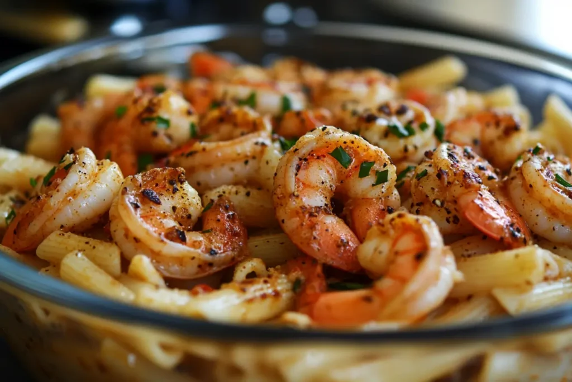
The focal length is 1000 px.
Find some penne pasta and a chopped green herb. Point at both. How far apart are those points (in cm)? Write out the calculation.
Penne pasta: pixel (500, 270), depth ≈ 34.8 cm
Chopped green herb: pixel (347, 286), depth ≈ 35.3 cm
Gap across the image ≈ 5.3 cm
Depth gap = 35.3 - 34.8 = 0.5 cm
Total distance = sqrt(gap across the image^2 + depth gap^2) = sqrt(5.3^2 + 0.5^2) = 5.3 cm
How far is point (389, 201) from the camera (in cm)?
37.7
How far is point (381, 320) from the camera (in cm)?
32.1
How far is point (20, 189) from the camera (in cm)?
43.5
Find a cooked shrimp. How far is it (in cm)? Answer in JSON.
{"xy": [396, 274], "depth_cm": 32.7}
